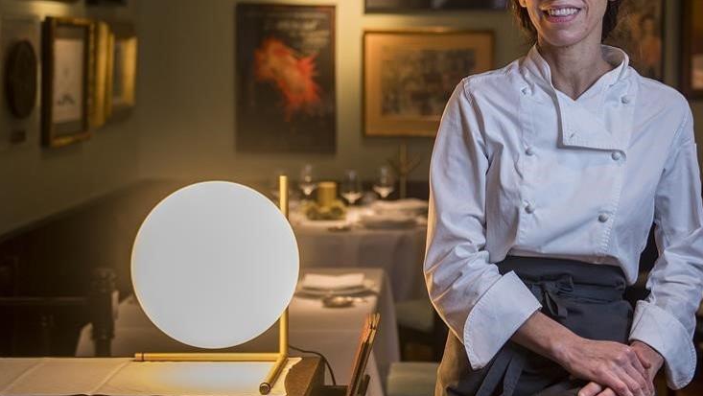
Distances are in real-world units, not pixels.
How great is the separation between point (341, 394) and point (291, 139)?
233 inches

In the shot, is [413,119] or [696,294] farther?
[413,119]

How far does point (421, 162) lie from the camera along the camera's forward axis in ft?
27.4

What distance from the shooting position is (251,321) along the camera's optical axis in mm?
2273

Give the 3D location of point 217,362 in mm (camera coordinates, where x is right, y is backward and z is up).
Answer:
(-236, -2430, -291)

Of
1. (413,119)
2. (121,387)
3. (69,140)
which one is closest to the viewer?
(121,387)

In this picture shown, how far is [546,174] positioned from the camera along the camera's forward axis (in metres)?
2.36

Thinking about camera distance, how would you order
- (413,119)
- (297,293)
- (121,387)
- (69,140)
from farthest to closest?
1. (413,119)
2. (69,140)
3. (297,293)
4. (121,387)

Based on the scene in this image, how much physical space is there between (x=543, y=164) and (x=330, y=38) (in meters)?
5.96

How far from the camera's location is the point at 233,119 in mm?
8370

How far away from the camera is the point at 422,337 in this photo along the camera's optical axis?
248 inches

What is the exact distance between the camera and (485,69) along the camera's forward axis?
326 inches

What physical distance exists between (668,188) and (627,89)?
0.63 ft

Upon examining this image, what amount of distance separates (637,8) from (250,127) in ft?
7.95

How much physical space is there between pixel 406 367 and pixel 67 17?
97.9 inches

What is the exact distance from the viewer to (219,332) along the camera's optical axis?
7.46 feet

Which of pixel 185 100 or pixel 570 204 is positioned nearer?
pixel 570 204

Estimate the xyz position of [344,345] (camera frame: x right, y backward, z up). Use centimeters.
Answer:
(-2, -439, -47)

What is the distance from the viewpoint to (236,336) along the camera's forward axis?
2.27 metres

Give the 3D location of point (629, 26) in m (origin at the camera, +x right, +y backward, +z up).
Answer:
(0.55, -2.70, 0.34)

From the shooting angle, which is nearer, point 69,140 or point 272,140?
point 69,140

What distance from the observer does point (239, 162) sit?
8.40 meters

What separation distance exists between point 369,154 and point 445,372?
19.5ft
